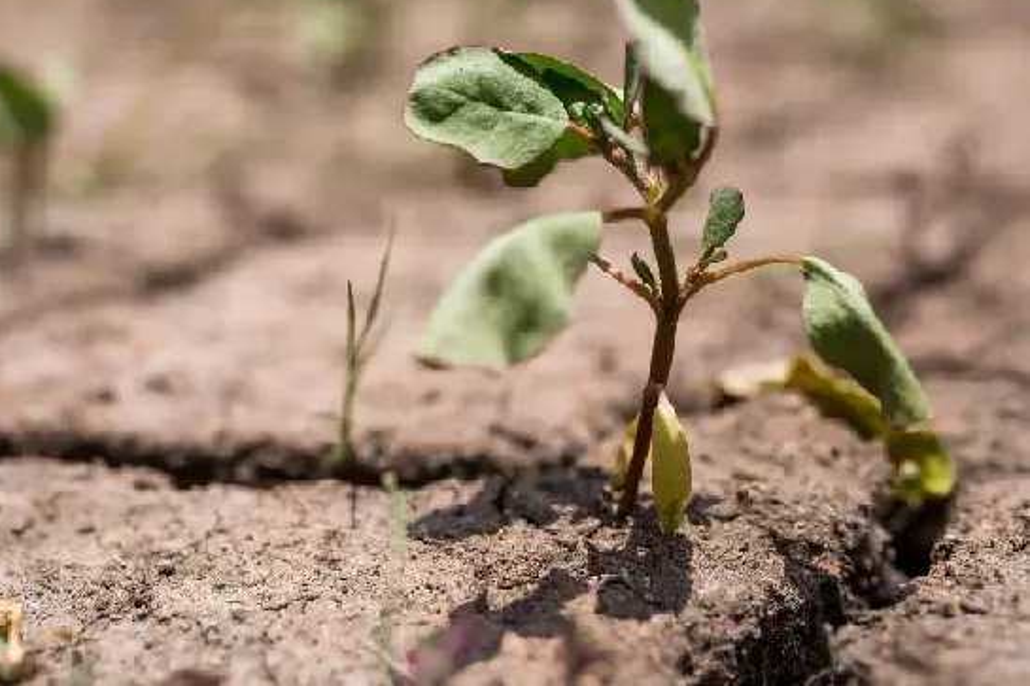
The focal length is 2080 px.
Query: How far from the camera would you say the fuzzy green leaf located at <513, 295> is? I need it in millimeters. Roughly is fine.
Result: 277 mm
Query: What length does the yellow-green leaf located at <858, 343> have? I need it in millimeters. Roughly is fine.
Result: 28 mm
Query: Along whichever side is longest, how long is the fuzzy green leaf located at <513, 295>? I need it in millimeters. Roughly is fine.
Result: 30 mm
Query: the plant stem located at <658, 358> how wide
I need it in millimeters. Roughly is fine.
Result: 3 mm
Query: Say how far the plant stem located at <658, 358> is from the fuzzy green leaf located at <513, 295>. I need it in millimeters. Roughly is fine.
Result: 41 mm
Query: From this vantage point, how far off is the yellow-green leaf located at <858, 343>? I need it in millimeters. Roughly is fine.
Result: 286 mm
